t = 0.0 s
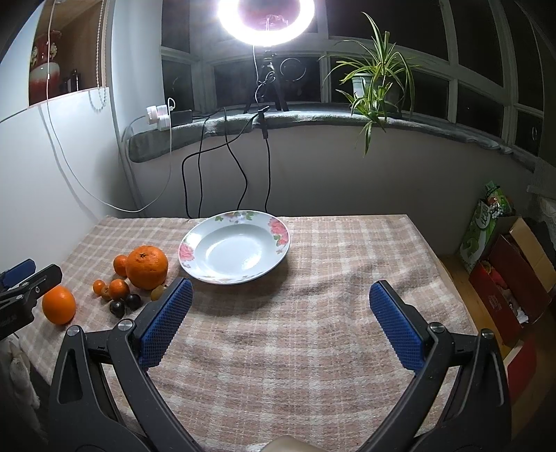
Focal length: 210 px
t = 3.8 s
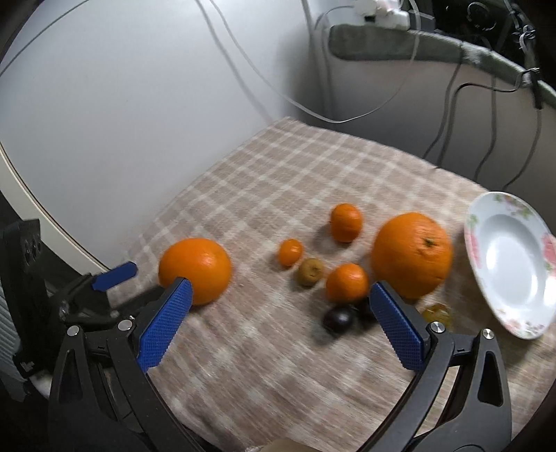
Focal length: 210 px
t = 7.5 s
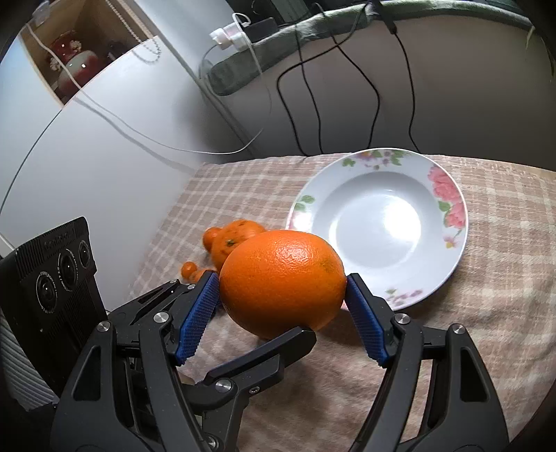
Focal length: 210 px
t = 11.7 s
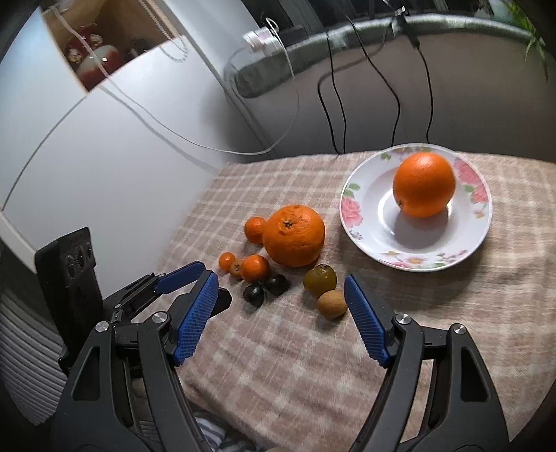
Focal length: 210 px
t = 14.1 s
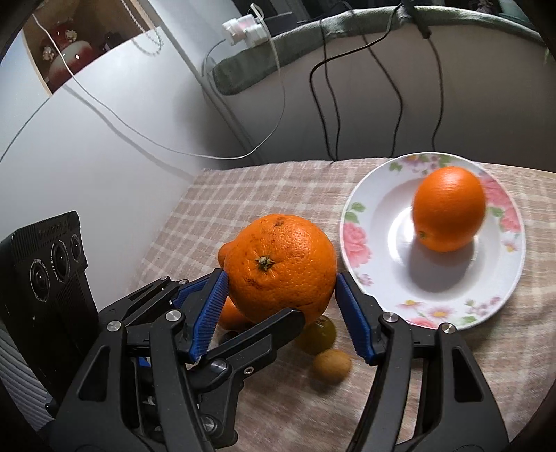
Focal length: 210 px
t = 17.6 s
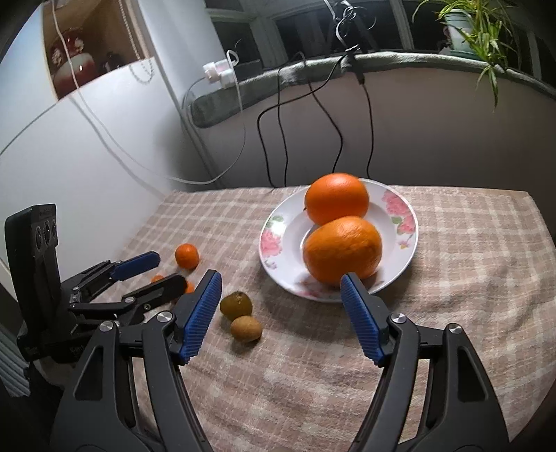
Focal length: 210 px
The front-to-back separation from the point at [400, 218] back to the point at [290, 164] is 30.3 centimeters.
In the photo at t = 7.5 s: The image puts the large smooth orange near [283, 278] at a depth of 9.4 centimeters.
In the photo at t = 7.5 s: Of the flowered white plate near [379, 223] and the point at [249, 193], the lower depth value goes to the flowered white plate near [379, 223].
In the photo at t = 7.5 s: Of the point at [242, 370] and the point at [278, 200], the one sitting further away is the point at [278, 200].
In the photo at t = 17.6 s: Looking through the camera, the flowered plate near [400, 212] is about 21.8 centimeters away.
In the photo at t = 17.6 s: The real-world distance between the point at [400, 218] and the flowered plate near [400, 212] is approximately 0.9 centimeters.
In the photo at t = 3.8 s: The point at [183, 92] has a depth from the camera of 26.7 centimeters.
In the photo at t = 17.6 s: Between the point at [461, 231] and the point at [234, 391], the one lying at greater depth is the point at [461, 231].
